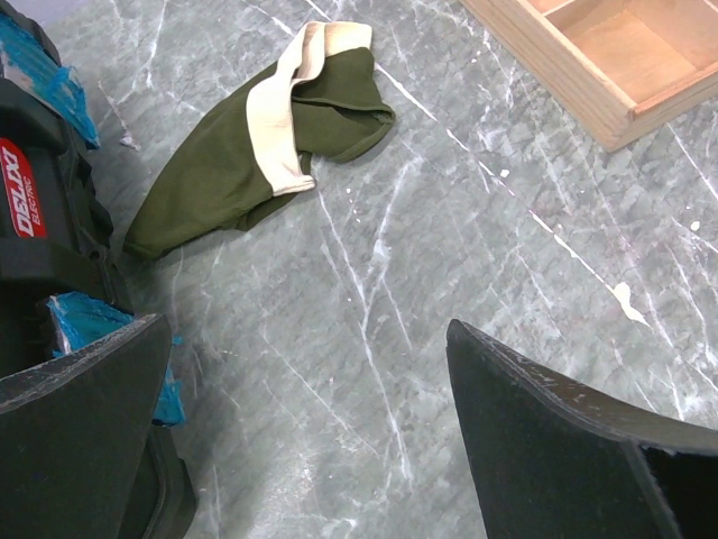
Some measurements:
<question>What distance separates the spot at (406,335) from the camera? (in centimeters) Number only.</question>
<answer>35.9</answer>
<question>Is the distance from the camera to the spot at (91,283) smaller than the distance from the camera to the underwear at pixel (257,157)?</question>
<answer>yes</answer>
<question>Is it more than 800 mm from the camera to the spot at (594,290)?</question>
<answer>no</answer>
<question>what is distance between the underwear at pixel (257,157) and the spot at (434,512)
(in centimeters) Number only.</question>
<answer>29.0</answer>
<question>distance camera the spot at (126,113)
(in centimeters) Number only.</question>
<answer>45.5</answer>
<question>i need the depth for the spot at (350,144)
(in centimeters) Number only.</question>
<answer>40.2</answer>
